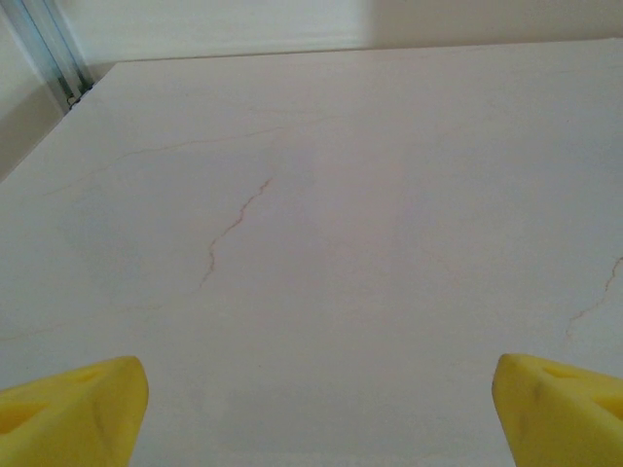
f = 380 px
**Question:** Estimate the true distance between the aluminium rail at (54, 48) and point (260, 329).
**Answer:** 0.416 metres.

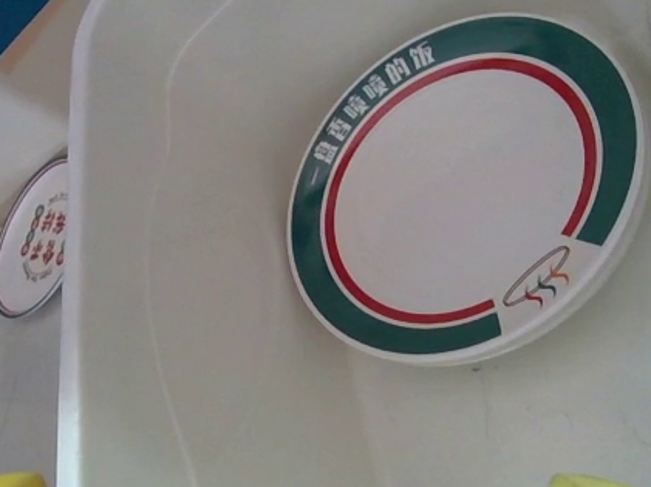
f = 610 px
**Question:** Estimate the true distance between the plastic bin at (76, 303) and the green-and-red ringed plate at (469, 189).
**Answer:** 0.192 metres.

